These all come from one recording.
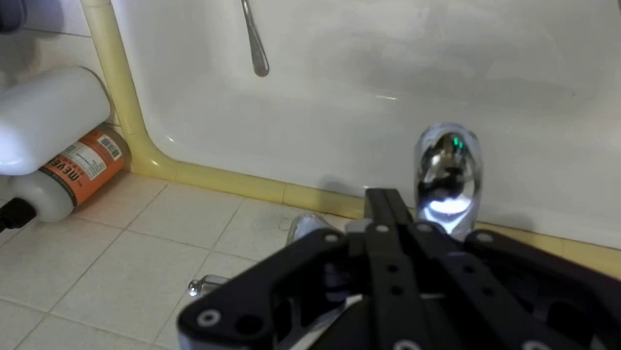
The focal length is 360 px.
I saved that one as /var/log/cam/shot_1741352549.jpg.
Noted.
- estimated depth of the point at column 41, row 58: 435 mm
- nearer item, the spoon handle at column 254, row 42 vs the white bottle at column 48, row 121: the white bottle
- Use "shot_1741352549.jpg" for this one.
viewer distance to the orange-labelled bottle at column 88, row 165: 427 mm
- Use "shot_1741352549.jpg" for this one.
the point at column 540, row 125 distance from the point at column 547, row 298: 475 mm
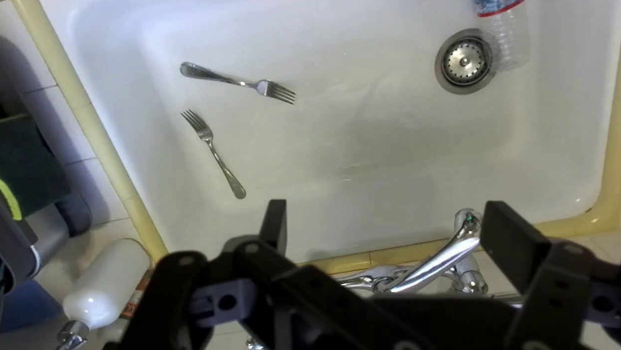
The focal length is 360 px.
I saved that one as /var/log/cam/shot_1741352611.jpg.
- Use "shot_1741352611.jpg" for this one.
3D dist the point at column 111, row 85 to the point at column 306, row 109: 321 mm
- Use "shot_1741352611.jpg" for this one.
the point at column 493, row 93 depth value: 654 mm
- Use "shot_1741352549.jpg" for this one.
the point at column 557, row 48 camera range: 441 mm
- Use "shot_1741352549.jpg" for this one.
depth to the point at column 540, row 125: 495 mm
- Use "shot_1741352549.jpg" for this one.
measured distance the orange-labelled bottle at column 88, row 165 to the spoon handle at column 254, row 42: 274 mm
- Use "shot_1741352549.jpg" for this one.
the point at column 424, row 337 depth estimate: 71 mm
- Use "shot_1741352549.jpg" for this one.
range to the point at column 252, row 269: 104 mm
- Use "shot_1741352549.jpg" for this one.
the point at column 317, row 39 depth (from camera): 510 mm
